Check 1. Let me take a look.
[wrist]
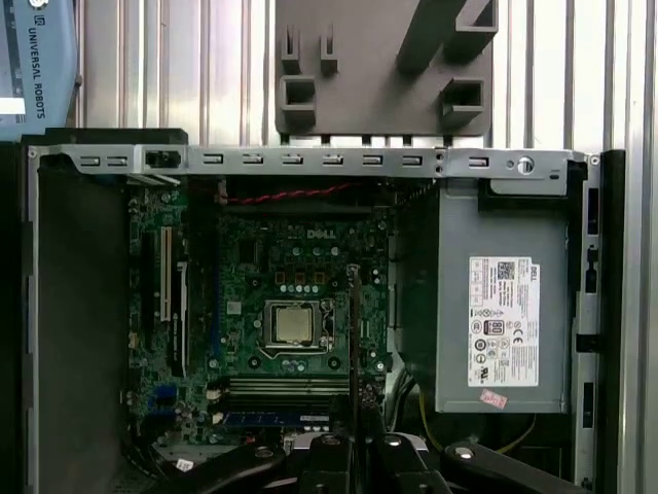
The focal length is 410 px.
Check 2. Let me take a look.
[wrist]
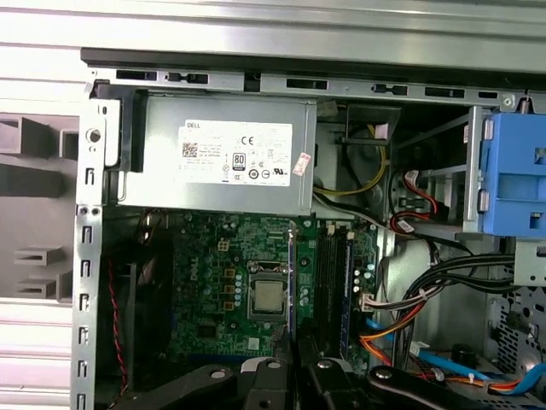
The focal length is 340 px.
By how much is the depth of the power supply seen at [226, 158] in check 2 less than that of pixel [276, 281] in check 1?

14.4 centimeters

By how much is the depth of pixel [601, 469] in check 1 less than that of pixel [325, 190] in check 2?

12.0 centimeters

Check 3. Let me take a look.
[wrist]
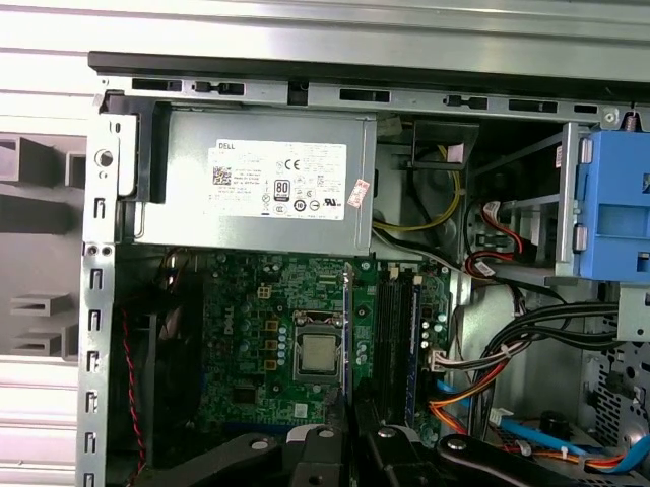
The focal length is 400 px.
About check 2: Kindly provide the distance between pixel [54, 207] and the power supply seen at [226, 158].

26.6 centimeters

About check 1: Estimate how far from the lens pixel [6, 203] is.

22.5 centimeters

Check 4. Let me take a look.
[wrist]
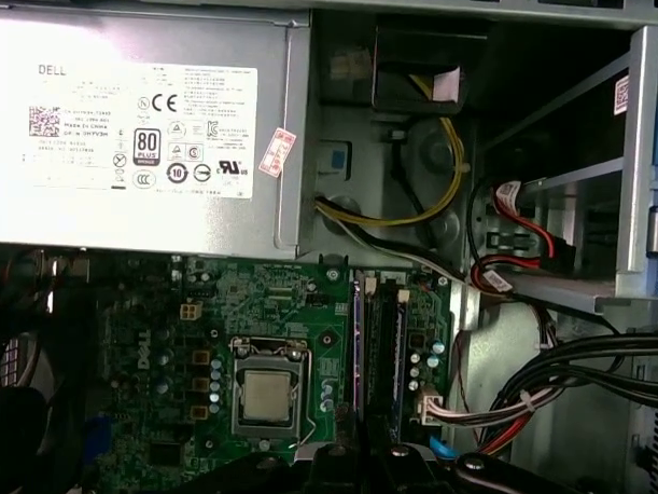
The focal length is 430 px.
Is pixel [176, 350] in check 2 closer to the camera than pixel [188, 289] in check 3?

no

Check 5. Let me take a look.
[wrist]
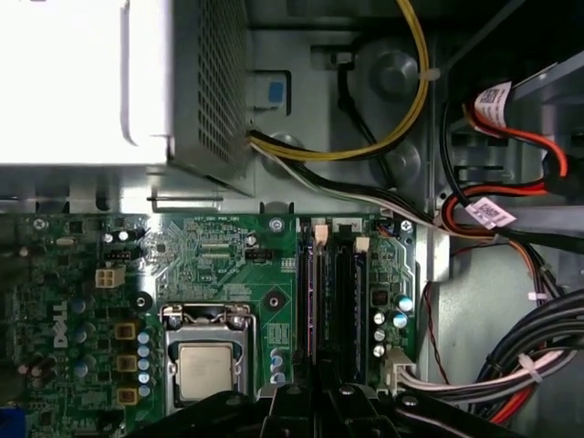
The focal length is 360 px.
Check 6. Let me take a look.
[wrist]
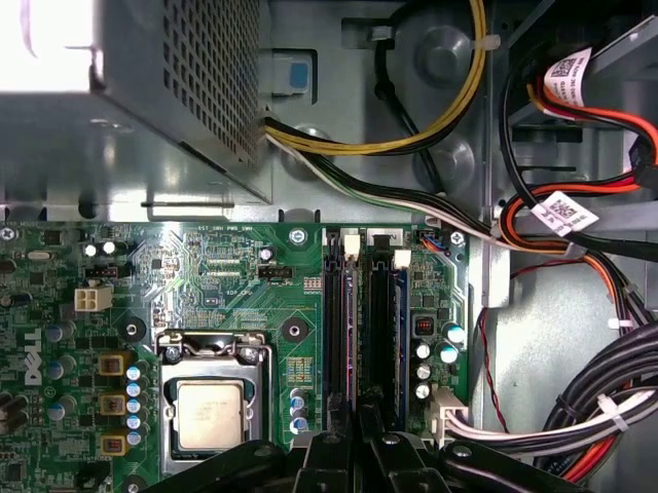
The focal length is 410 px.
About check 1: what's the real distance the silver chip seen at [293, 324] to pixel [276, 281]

4.3 centimeters

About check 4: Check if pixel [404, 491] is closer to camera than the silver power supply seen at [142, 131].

yes

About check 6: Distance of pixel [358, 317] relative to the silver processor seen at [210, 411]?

8.0 centimeters

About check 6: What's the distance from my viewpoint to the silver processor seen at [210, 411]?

18.2 centimeters

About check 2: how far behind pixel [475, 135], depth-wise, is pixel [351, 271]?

12.3 centimeters

